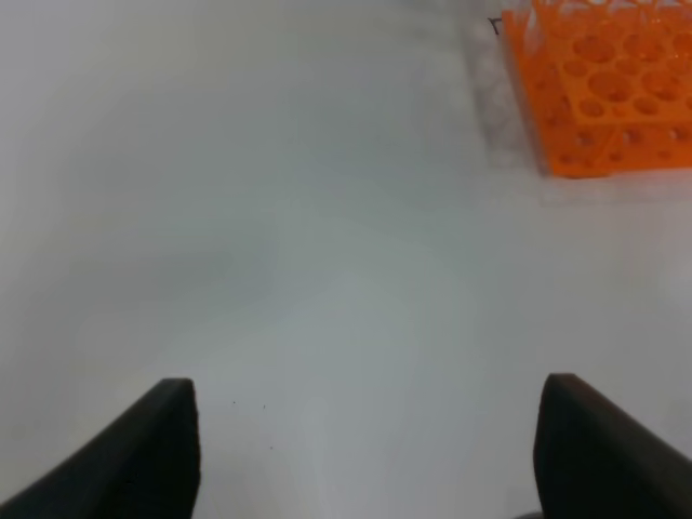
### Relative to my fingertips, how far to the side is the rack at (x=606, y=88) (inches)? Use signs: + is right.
6.4

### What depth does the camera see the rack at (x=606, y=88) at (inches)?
16.8

